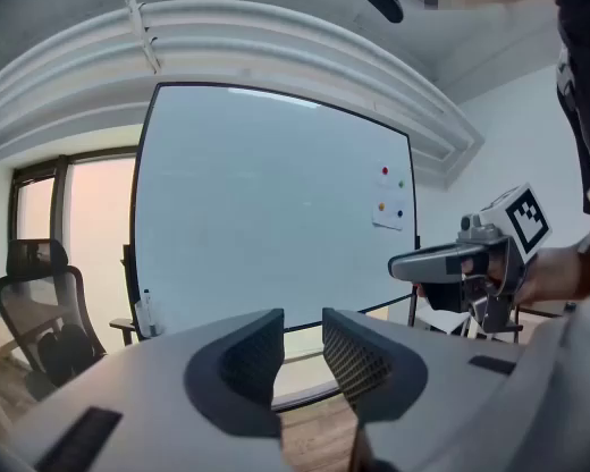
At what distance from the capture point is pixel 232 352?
0.064 m

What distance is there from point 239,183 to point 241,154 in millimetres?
96

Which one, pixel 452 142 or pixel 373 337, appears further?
pixel 452 142

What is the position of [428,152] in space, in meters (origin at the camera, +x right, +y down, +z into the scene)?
(1.382, -0.858, 1.377)

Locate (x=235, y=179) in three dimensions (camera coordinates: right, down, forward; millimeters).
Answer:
(-189, -176, 509)

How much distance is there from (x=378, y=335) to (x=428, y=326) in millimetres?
1781

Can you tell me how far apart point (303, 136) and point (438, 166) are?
6.052 ft

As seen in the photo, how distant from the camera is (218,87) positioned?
46.7 cm

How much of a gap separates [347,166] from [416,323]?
1.560m

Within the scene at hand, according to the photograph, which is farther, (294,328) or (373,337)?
(294,328)

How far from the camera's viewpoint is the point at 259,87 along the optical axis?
0.513m

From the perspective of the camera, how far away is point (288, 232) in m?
0.568

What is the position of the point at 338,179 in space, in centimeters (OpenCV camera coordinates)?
(16.7, -21.6, 62.3)

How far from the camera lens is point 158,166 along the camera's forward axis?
1.403 ft

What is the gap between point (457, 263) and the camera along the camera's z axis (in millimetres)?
124

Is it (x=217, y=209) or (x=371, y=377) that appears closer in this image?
(x=371, y=377)

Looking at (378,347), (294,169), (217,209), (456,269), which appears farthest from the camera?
(294,169)

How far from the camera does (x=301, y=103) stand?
0.566 metres

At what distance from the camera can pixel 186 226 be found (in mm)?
468

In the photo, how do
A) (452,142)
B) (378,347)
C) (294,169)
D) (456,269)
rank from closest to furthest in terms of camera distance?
(378,347), (456,269), (294,169), (452,142)

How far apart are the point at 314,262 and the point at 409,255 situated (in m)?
0.447

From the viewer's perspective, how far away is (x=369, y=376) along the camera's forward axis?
65 mm

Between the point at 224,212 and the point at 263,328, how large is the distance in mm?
476
